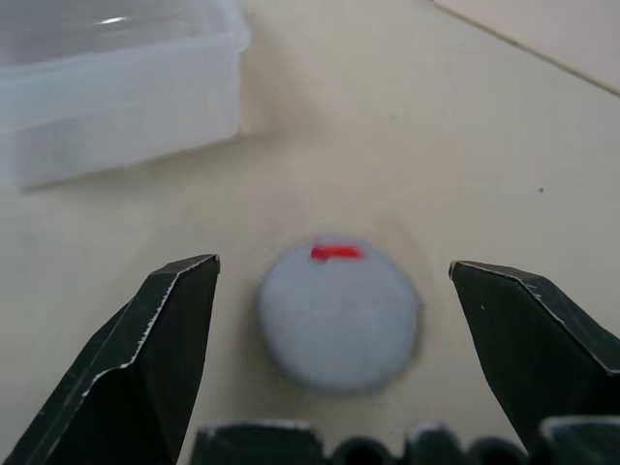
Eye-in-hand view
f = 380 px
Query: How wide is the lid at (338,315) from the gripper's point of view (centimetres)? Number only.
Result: 5.0
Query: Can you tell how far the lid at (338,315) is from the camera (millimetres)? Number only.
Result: 116
